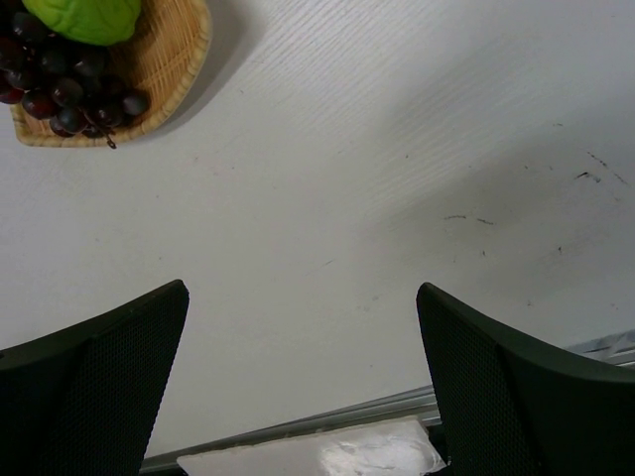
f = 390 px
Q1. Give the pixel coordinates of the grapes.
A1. (61,89)

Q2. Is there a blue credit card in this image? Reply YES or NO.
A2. NO

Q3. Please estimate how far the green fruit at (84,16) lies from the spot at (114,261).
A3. 11 inches

